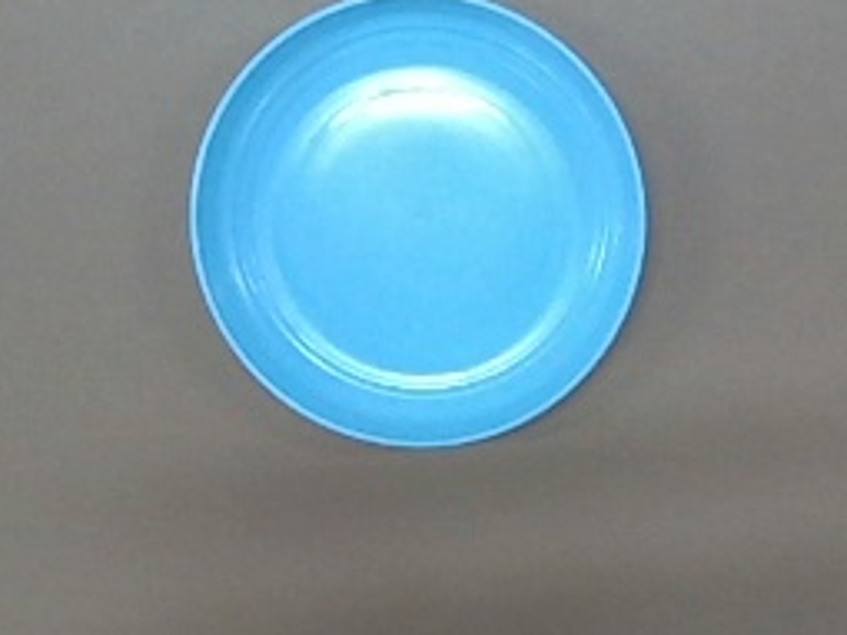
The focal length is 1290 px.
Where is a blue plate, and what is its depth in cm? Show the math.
Location: (413, 197)
Edges: (190, 217), (642, 217)
Apparent size = 642 − 190 = 452 px
True size ≈ 19.5 cm
Depth = focal length × true size ÷ apparent size = 1290 × 19.5 ÷ 452 = 55.7 cm
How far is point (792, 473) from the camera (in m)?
0.595
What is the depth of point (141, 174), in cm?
57.8
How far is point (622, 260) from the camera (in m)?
0.559
